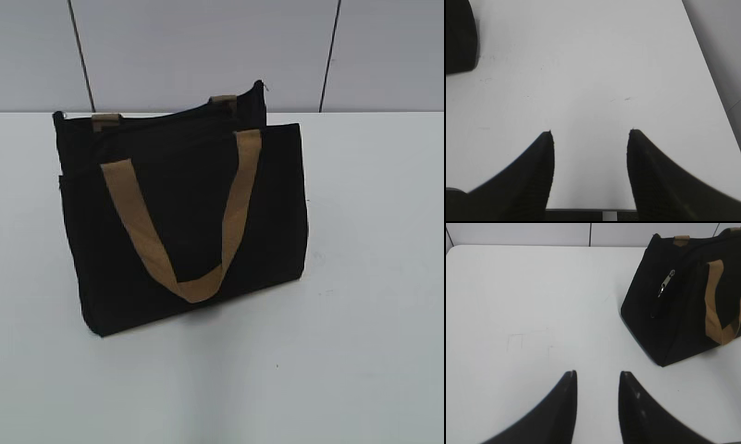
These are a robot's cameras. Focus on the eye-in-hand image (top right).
The three-part move needed to put the fingertips on the bag at (459, 39) is 21.3 centimeters left, 1.3 centimeters up and 29.2 centimeters forward.
